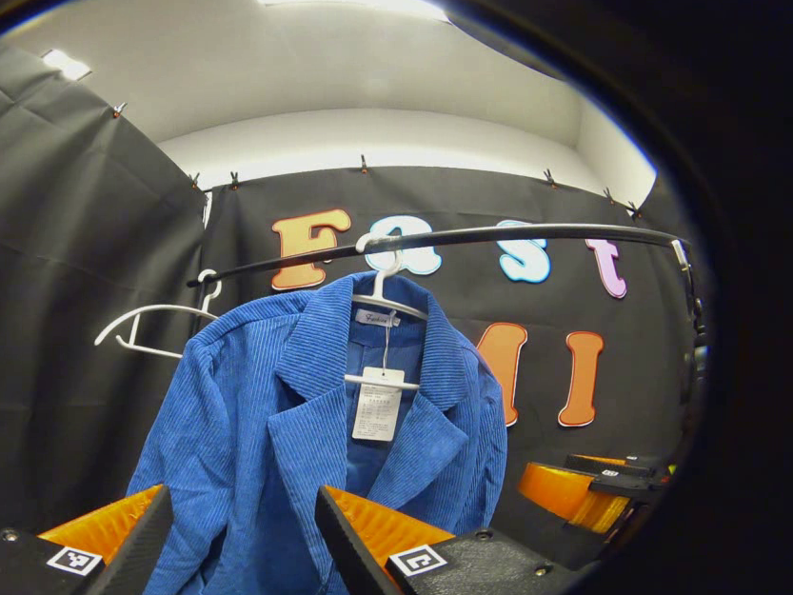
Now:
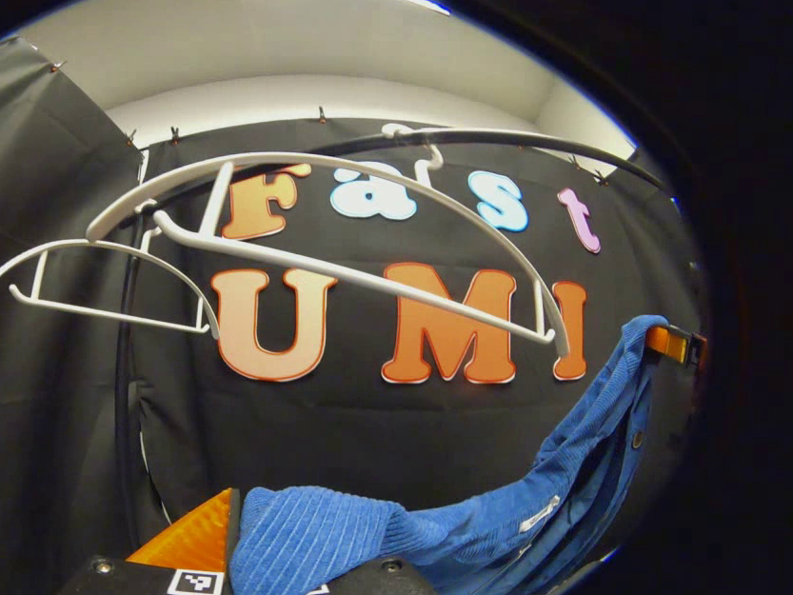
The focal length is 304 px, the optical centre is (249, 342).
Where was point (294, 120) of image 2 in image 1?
[338, 169]
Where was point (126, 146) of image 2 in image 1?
[191, 189]
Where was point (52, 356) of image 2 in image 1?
[127, 373]
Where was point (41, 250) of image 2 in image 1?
[136, 313]
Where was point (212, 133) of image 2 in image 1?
[266, 180]
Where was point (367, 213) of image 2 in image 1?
[396, 268]
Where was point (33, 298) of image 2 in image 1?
[130, 344]
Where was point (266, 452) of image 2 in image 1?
hidden
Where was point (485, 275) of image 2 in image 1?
[497, 328]
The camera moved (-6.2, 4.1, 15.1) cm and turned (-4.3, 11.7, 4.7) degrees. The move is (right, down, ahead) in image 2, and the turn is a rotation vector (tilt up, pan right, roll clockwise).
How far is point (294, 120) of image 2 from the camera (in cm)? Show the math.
Same point in image 1: (338, 169)
Lens distortion: too large to triangulate
Estimated depth ≈ 71.2 cm
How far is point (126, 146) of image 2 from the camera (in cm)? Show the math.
Same point in image 1: (191, 189)
Lens distortion: too large to triangulate
Estimated depth ≈ 74.5 cm
